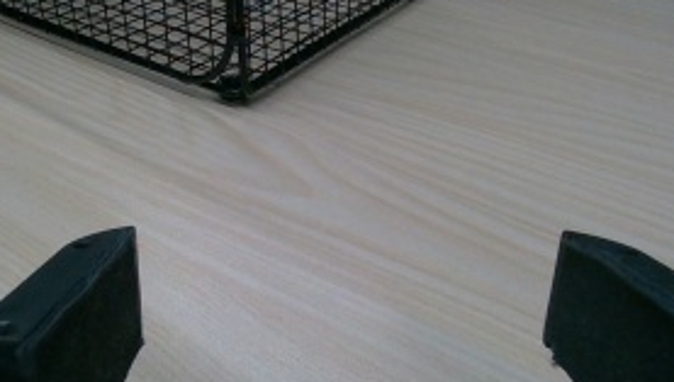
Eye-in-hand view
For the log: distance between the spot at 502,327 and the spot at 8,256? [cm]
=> 15.6 cm
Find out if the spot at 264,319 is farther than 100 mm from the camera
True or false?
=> true
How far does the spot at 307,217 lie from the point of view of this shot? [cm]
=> 19.0 cm
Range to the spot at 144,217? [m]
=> 0.183 m
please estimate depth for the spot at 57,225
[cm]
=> 17.6 cm
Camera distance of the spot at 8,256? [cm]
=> 16.2 cm
